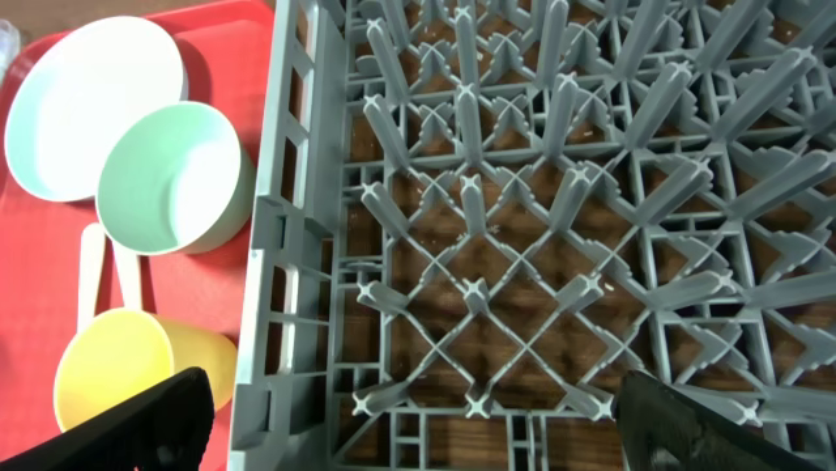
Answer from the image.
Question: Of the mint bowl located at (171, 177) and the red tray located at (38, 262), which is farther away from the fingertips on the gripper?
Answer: the red tray

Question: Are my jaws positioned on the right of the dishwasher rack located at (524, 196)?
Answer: no

